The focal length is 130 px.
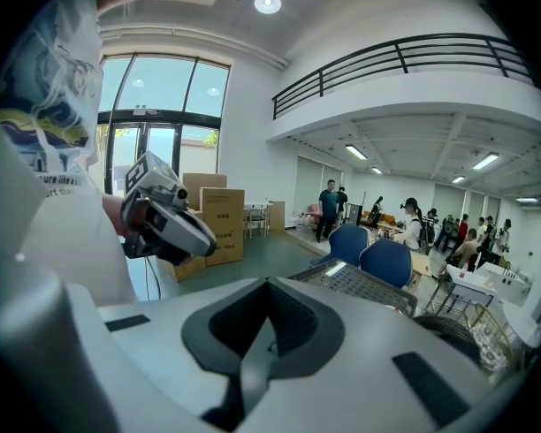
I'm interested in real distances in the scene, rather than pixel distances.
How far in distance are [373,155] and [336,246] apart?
424.0cm

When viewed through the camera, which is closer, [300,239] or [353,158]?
[300,239]

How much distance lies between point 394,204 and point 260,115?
6235mm

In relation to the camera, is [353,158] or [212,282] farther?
[353,158]

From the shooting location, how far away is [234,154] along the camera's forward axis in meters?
3.09

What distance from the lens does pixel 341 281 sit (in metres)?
0.71

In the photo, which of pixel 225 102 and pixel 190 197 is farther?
pixel 225 102

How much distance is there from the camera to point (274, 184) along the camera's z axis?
12.901 ft

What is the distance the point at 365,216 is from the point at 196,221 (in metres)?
6.85

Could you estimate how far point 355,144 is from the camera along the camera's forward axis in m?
3.19

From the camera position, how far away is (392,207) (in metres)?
4.62

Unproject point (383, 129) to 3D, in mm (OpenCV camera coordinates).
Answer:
(2377, -1825, 1990)

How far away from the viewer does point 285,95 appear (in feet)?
9.17

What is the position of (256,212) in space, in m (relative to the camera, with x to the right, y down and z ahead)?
(-0.343, -0.100, 3.300)

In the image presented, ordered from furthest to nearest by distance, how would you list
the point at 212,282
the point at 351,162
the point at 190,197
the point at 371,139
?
the point at 351,162 → the point at 371,139 → the point at 190,197 → the point at 212,282

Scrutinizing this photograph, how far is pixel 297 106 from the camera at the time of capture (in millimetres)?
2578

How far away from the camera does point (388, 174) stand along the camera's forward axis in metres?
4.53

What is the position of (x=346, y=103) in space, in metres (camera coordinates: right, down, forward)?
(1.172, -1.721, 1.496)

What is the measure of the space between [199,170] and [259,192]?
5.527 ft

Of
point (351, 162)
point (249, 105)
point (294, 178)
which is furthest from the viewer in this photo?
point (351, 162)

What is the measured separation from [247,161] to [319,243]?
2890 millimetres

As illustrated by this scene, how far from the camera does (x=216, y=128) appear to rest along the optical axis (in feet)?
9.29

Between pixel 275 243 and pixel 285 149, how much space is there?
283.1 cm
